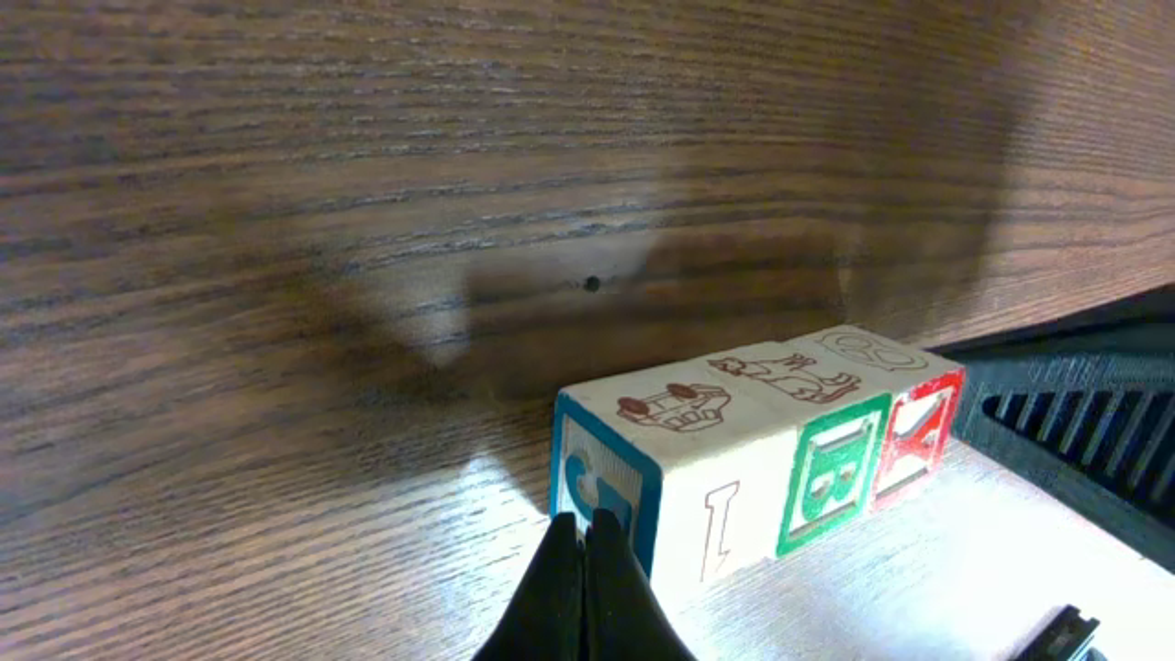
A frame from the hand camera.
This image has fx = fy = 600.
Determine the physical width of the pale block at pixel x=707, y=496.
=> Maybe 4.0 centimetres.
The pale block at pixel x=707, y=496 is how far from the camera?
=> Estimated at 9.0 centimetres.
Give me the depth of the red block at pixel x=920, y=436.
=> 12.8 centimetres.
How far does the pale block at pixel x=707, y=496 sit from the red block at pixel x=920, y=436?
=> Best guess: 6.6 centimetres.
